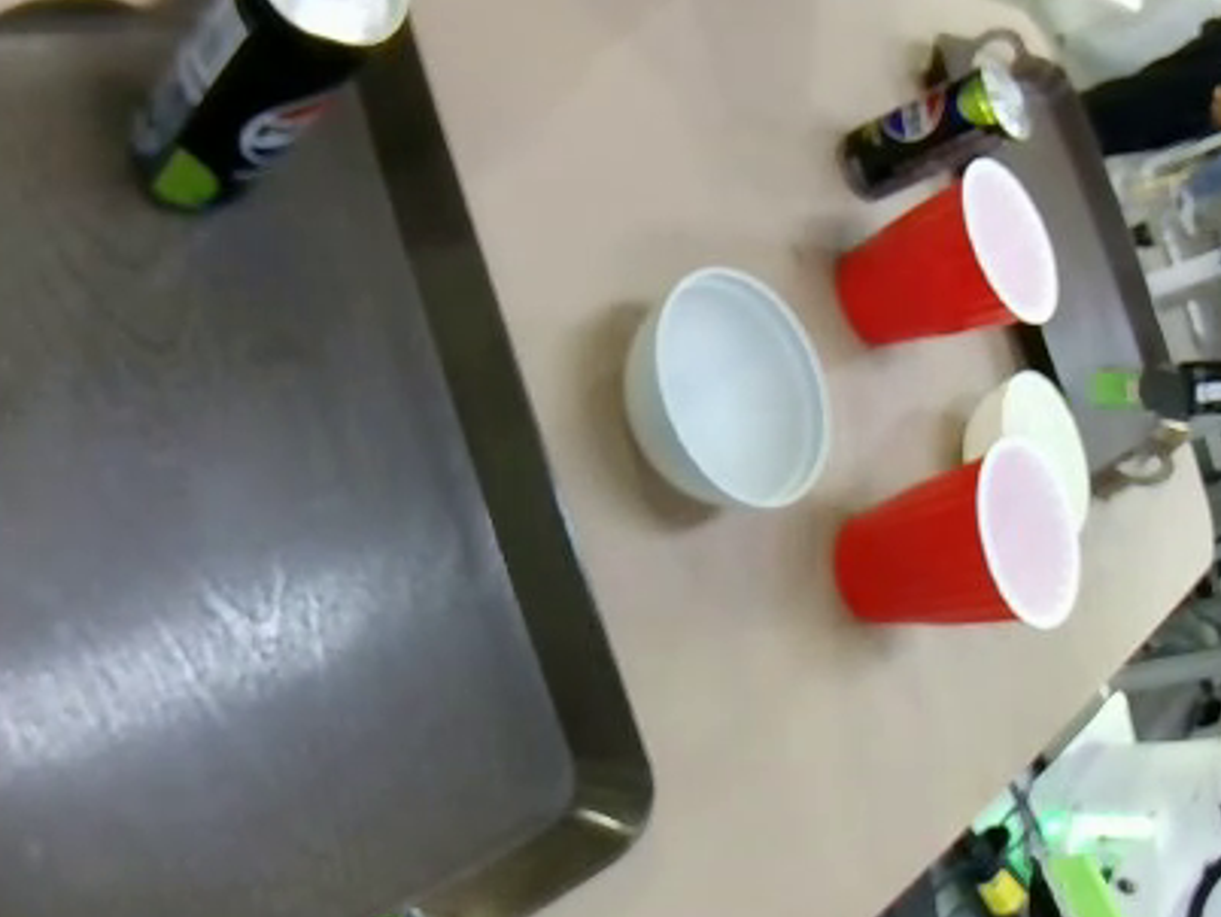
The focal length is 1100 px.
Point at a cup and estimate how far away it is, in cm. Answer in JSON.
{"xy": [964, 259], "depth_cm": 56.7}
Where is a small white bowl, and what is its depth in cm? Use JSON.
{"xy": [721, 387], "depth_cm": 55.5}
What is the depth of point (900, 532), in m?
0.558
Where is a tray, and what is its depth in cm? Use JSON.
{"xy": [192, 614], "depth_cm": 36.1}
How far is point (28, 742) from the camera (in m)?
0.310
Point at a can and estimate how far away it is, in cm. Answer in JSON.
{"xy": [262, 68], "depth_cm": 30.9}
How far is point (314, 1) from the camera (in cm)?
29.8
